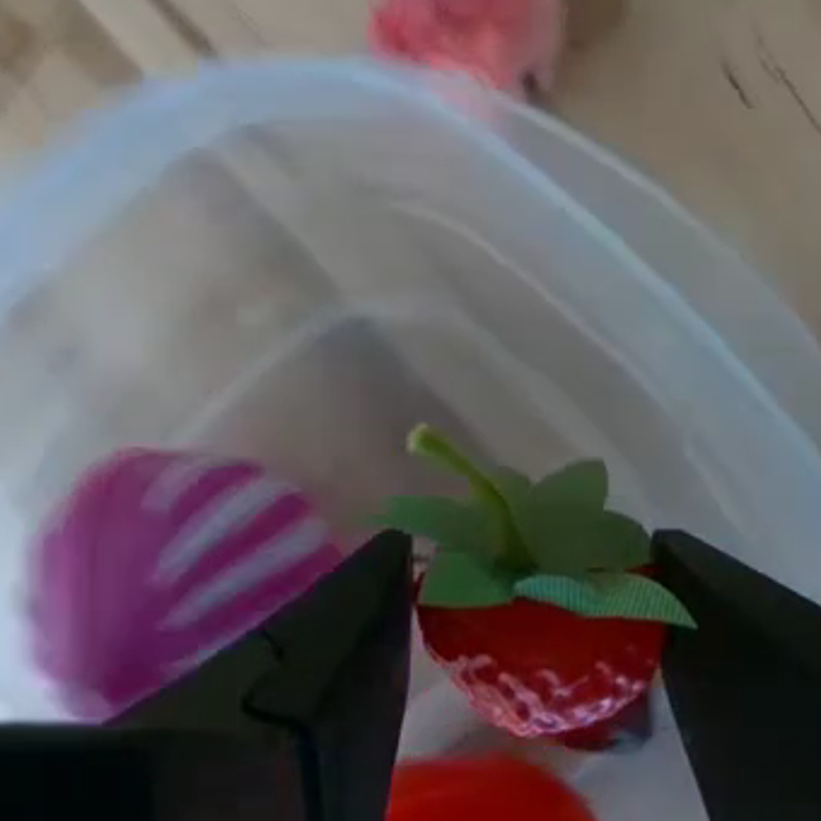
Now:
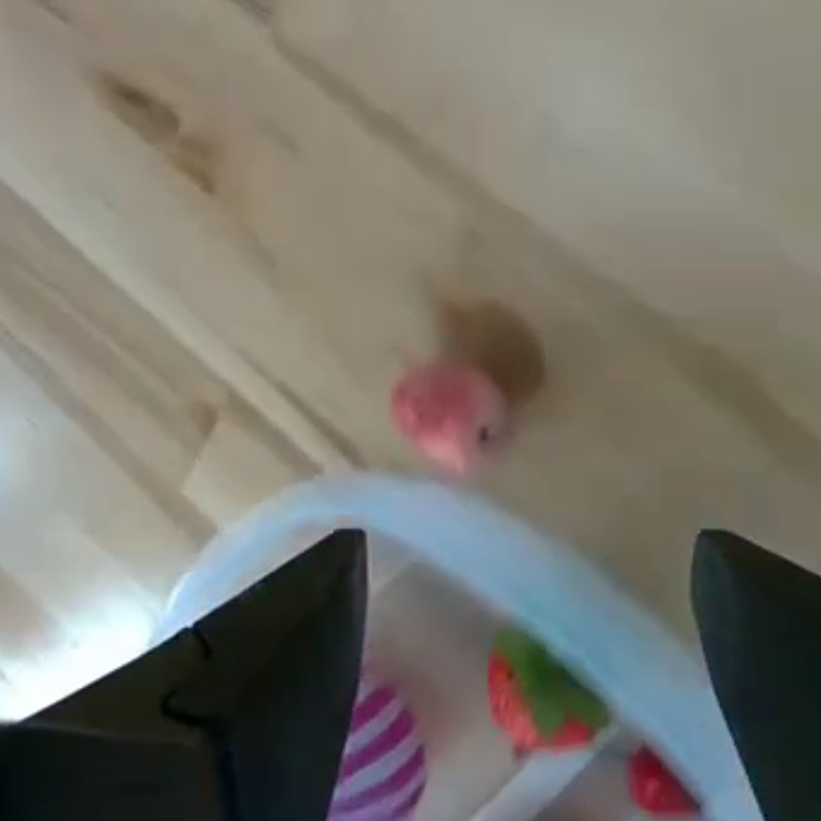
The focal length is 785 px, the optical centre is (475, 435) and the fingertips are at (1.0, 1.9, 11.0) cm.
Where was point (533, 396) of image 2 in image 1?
[607, 36]
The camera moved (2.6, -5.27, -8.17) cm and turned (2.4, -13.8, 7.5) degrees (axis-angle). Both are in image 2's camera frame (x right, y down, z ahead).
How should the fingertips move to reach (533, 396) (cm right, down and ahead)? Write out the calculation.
Same point in image 1: (607, 36)
Lens distortion: small
Without the rotation = (607, 36) rotated by (-2.4, 13.8, -7.5) degrees = (752, 26)
Shift in y = 26 − 396 = -370 px
Pixels from centre = 26 − 435 = -409 px
Depth = (focal length × move down − pixels from centre × move ahead) / shift = (785 × (-5.27) − (-409) × (-8.17)) / (-370) = (-4136.95 − 3341.53) / (-370) = -7478.48 / (-370) = 20.2 cm
Right of the camera = (x − centre x) × depth / focal length = (533 − 475) × 20.2 / 785 = 1.5 cm
Down from the camera = (y − centre y) × depth / focal length = (396 − 435) × 20.2 / 785 = -1.0 cm
From the fingertips = (right, down, depth) − fingertips = (1.5, -1.0, 20.2) − (1.0, 1.9, 11.0) = (0.5, -2.9, 9.2) cm
Is that point where the fingertips would close? no
